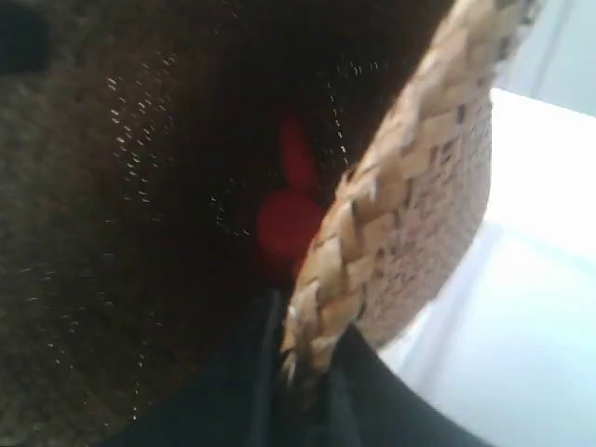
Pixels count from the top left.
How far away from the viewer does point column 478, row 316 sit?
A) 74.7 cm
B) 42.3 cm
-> B) 42.3 cm
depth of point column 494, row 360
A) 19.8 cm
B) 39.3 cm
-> B) 39.3 cm
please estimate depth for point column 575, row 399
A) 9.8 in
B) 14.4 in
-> B) 14.4 in
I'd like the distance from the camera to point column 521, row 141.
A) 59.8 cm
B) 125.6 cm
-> A) 59.8 cm
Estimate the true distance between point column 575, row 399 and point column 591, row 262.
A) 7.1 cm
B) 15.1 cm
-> B) 15.1 cm
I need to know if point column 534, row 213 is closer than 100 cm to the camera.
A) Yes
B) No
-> A) Yes
